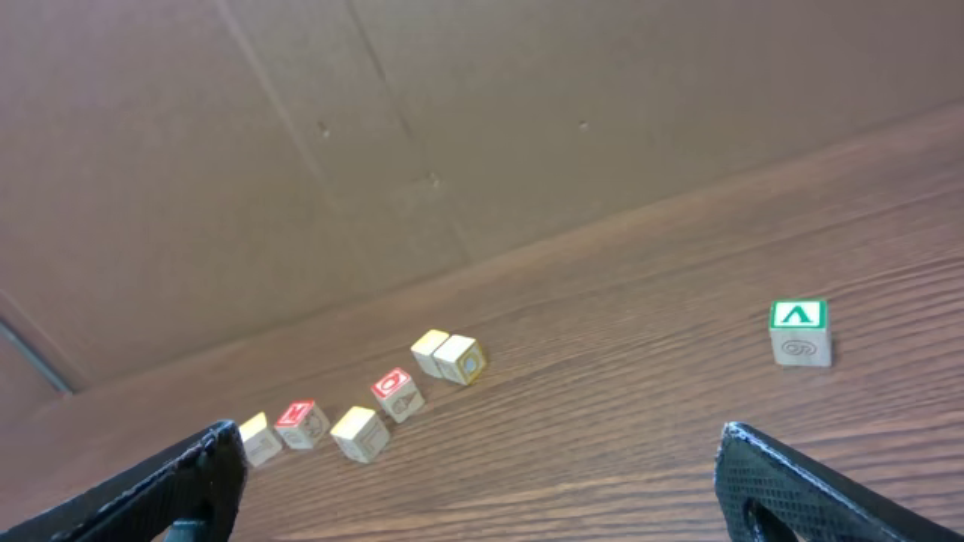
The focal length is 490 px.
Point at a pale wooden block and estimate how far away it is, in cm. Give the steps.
Location: (799, 315)
Edge pixels: (800, 300), (800, 365)
Apparent size = 365 − 300 = 65 px
Real size ≈ 4.0 cm
Distance from the camera = focal length × real size / apparent size = 490 × 4.0 / 65 = 30.2 cm
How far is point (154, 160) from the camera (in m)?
0.66
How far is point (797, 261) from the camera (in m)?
0.39
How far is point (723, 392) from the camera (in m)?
0.31
